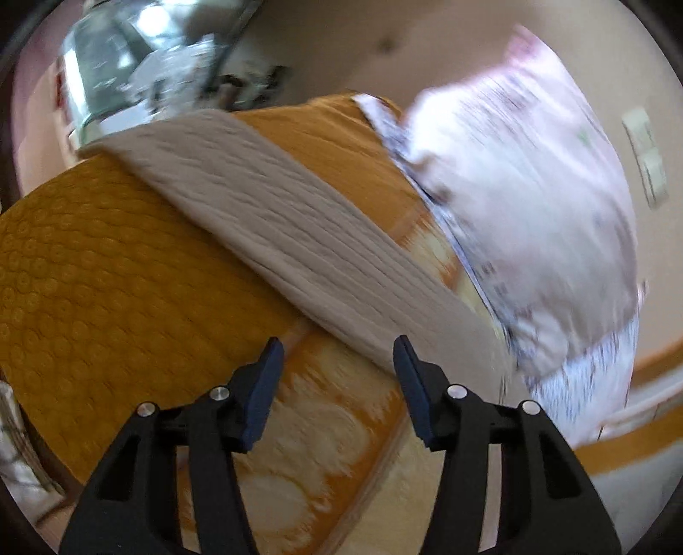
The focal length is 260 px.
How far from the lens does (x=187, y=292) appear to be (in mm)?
111

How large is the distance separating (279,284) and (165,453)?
0.103 m

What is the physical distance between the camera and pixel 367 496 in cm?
12.7

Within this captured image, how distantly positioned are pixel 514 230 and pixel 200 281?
34.0cm

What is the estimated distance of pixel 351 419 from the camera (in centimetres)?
14.5

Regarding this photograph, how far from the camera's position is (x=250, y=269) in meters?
0.138

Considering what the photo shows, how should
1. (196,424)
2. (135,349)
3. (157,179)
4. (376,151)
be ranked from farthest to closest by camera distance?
(376,151)
(157,179)
(135,349)
(196,424)

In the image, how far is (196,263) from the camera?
0.119 m

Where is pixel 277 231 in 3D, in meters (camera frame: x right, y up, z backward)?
(-0.037, 0.028, -0.152)

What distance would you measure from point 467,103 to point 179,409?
1.337 ft

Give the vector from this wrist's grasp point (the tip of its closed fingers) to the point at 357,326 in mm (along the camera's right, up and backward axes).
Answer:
(11, 4, -35)

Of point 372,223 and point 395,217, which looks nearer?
point 372,223

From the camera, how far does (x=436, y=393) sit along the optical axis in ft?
0.254

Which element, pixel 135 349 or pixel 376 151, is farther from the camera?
pixel 376 151

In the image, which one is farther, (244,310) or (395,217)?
(395,217)

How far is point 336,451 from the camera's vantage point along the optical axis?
0.129 m

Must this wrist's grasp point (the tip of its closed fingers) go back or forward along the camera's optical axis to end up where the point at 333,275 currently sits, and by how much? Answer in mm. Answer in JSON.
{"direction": "forward", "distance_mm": 39}

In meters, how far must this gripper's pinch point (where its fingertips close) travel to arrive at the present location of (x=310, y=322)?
0.029

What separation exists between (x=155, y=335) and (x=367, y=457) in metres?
0.143

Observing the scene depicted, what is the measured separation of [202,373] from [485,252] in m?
0.345

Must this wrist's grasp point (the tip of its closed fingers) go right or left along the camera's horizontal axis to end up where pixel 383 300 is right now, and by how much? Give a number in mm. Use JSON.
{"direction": "right", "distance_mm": 33}

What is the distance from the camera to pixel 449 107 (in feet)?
0.911

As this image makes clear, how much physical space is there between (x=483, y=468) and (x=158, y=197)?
0.577ft

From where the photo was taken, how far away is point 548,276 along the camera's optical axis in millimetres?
284

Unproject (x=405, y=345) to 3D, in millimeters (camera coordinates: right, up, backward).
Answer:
(28, -28, -106)

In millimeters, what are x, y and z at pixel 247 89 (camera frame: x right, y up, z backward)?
(-201, 413, -438)

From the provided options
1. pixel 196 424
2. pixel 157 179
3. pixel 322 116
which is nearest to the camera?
pixel 196 424
